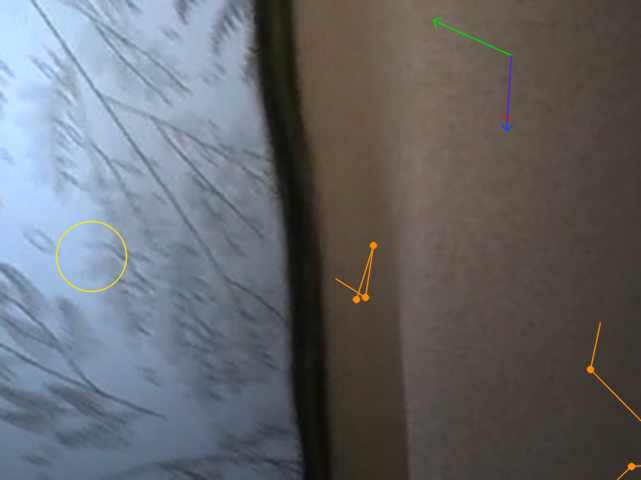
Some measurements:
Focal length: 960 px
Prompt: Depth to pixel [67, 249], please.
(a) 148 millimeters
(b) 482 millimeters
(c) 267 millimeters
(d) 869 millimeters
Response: c

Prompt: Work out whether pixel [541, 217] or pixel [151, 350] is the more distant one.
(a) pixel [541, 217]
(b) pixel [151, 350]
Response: b

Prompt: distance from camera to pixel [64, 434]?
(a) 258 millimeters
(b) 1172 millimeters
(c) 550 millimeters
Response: a

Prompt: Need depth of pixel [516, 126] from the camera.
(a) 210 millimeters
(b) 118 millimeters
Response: b

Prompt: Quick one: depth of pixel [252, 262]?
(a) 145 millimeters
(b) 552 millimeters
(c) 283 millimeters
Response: c

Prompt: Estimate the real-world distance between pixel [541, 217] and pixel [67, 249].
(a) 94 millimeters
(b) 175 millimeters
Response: b

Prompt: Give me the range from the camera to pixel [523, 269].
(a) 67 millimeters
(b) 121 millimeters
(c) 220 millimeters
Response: b

